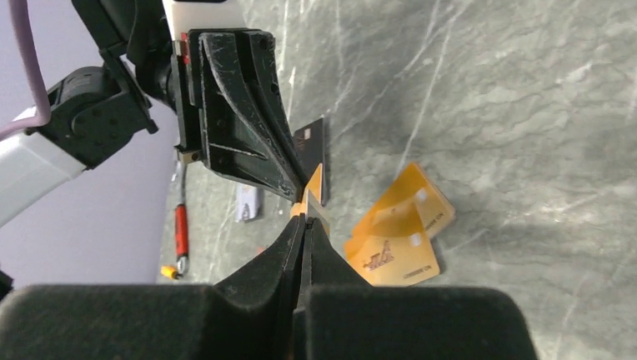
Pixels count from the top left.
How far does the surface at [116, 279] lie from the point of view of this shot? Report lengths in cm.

79.7 cm

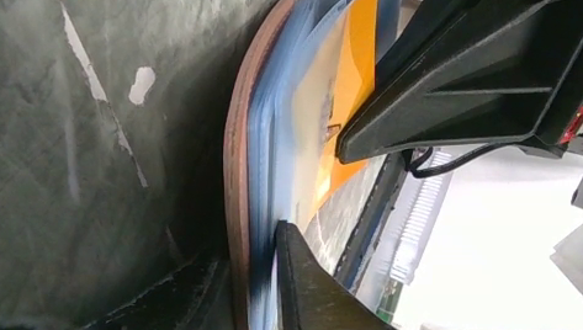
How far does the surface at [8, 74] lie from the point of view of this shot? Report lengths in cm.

6.6 cm

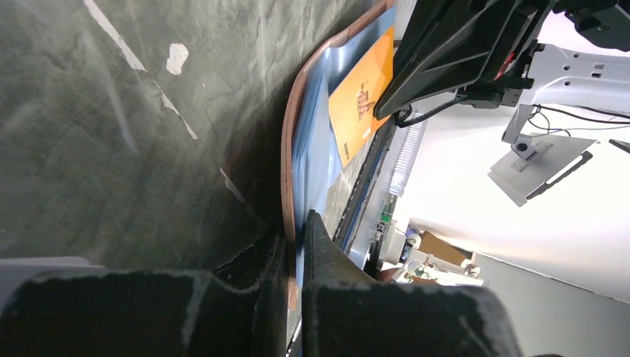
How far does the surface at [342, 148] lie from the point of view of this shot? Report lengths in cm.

18.4 cm

